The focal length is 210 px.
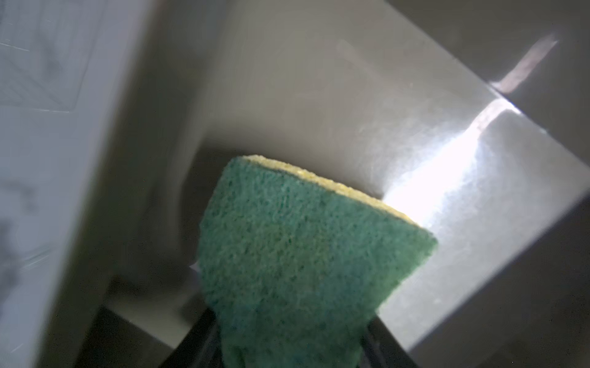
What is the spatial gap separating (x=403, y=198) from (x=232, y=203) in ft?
0.222

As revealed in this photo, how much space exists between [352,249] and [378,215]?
0.49 inches

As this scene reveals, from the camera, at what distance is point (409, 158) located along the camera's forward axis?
8.1cm

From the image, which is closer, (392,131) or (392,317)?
(392,131)

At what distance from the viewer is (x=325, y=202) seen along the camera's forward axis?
0.061m

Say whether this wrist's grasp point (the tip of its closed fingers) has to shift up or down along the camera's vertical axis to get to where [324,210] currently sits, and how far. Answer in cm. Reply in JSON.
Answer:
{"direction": "up", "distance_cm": 4.2}

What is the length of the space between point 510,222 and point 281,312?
0.317 feet

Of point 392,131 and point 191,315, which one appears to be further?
point 191,315

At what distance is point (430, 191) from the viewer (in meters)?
0.084

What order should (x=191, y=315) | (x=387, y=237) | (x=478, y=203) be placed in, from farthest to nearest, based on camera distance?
(x=191, y=315) > (x=478, y=203) > (x=387, y=237)

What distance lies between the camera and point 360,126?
8.1cm

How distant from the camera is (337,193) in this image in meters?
0.061

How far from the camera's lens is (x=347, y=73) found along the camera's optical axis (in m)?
0.077

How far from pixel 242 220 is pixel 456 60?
0.289ft

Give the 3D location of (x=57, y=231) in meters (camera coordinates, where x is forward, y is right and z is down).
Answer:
(0.099, -0.111, 0.023)

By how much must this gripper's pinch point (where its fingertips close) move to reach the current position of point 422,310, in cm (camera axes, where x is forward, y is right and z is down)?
(0.4, 6.4, 0.8)

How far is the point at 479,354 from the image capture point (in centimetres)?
9.9

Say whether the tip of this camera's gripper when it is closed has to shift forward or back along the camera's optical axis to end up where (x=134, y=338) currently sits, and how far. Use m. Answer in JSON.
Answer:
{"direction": "forward", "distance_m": 0.023}

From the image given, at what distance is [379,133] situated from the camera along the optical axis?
81 millimetres

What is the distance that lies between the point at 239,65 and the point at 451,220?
104 mm

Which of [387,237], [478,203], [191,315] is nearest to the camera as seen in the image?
[387,237]

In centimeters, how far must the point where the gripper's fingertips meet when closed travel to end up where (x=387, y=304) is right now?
4.8

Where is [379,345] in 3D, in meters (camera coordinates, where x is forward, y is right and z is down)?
(0.063, 0.027, 0.047)

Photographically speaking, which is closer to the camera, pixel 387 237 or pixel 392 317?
pixel 387 237

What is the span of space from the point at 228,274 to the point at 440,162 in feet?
0.285

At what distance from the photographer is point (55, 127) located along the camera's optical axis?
84 mm

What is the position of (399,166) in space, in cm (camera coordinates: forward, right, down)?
(8.3, 4.4, -0.6)
